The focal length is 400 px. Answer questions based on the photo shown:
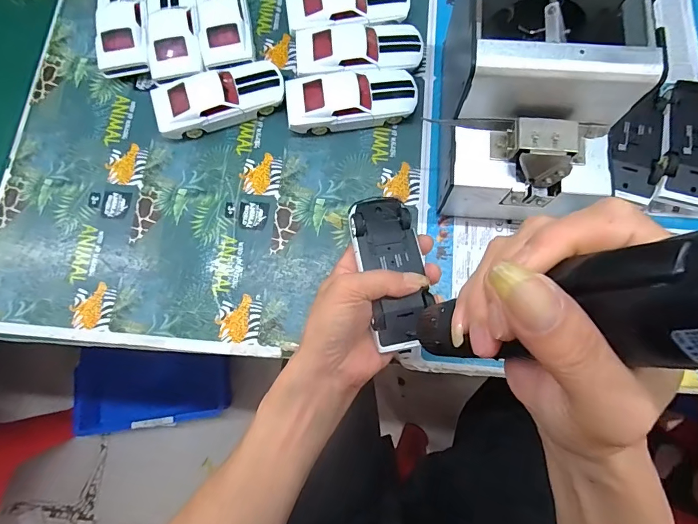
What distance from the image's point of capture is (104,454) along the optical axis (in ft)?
3.600

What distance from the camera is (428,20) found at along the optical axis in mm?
431

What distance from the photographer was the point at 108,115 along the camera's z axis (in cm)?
42.8

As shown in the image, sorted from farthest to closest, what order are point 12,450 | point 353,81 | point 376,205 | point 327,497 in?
point 12,450, point 327,497, point 353,81, point 376,205

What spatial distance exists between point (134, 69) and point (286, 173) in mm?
197

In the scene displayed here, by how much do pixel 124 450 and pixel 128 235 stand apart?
37.61 inches

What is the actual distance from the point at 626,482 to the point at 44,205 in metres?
0.517

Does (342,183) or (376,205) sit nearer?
(376,205)

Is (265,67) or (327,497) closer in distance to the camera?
(265,67)

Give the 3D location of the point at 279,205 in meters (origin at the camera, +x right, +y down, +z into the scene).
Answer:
(-0.069, -0.057, 0.399)

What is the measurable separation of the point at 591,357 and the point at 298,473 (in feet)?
0.855

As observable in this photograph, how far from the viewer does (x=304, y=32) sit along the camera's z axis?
1.317 ft

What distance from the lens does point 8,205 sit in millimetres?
415

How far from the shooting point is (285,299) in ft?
1.247

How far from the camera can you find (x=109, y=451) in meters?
1.099

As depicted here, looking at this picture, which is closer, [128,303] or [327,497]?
[128,303]

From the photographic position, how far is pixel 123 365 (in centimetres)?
108.7

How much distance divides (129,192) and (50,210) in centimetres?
8.3

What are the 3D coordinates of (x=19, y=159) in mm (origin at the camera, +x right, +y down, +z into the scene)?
(-344, -108, 421)

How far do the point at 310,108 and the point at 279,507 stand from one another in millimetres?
343

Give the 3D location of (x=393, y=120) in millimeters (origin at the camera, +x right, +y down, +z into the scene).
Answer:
(46, -146, 406)

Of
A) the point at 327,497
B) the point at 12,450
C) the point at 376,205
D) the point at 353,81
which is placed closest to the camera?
the point at 376,205

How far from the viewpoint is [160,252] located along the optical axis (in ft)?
1.305
